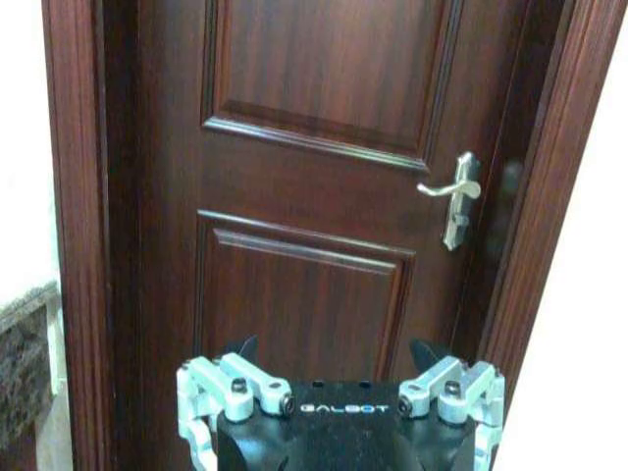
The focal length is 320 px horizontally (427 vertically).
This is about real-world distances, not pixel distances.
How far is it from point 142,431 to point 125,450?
2.57 inches

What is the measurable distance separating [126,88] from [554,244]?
753mm

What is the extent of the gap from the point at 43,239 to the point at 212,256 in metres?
0.294

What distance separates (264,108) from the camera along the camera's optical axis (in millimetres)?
598

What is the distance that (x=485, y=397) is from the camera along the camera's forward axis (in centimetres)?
15.0

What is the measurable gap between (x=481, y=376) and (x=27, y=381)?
2.304ft

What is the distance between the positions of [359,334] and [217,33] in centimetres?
53.1

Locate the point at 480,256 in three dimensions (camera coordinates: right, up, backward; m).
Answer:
(0.324, -0.025, -0.628)

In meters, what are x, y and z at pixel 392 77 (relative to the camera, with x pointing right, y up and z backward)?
(0.141, 0.225, -0.586)

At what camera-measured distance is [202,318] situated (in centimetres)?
69.9

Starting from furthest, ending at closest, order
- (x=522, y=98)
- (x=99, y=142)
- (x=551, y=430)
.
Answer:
(x=551, y=430)
(x=522, y=98)
(x=99, y=142)

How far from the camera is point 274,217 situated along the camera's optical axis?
25.56 inches

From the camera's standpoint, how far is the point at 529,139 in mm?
531

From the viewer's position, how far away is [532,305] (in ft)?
1.810

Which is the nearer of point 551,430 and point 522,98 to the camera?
point 522,98

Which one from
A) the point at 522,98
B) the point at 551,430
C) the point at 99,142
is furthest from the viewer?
the point at 551,430

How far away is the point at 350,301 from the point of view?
0.692 m

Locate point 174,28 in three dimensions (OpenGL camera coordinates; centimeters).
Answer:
(-25.3, 28.0, -56.2)

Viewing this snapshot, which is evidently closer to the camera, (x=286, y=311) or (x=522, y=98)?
(x=522, y=98)

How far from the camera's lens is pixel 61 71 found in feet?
1.537

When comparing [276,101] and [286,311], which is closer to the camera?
[276,101]

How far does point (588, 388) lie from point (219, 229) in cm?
76.8

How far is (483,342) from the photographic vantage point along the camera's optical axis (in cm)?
59.3
